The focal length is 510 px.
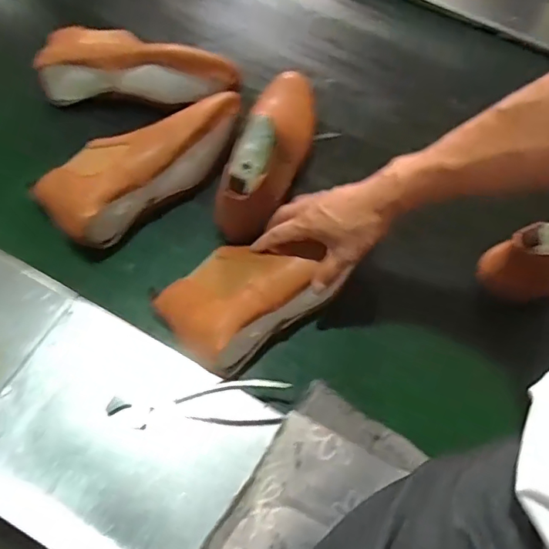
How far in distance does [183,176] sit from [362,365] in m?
0.338

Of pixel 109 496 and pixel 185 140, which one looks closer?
pixel 109 496

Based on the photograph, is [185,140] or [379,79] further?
[379,79]

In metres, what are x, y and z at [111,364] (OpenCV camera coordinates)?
(-0.186, 0.103, 0.584)

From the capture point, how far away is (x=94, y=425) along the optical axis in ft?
1.827

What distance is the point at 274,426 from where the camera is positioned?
21.85 inches

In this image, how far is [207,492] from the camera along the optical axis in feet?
1.740

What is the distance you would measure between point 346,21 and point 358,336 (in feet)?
1.939

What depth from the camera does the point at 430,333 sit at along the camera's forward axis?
649 mm

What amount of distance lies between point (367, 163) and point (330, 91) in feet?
0.459

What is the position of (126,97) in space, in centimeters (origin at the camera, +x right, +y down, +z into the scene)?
(-22.0, -26.2, 75.7)

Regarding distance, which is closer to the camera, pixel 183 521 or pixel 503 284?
pixel 183 521

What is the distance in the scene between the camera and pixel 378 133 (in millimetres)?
804

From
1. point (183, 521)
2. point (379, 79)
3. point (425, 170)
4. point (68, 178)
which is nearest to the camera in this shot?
point (425, 170)

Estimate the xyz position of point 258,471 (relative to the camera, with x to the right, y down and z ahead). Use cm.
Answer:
(-1.6, 19.3, 50.2)

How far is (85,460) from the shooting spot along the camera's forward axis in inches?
21.20

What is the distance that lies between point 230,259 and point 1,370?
28.4cm

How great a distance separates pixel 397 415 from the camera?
23.51 inches

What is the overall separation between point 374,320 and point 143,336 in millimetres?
289

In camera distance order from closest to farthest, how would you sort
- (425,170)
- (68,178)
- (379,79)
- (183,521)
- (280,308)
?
1. (425,170)
2. (183,521)
3. (280,308)
4. (68,178)
5. (379,79)

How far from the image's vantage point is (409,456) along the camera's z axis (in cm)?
53.3

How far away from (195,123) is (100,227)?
18.5cm

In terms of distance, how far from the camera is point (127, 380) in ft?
1.901
